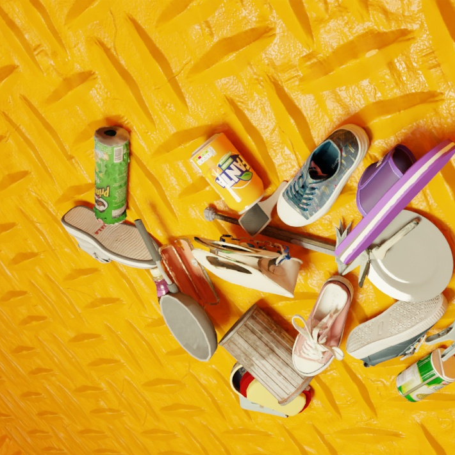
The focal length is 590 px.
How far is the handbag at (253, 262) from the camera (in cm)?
112.2
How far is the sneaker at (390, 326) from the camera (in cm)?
110.1
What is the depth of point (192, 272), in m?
1.32
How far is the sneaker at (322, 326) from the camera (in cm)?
115.1
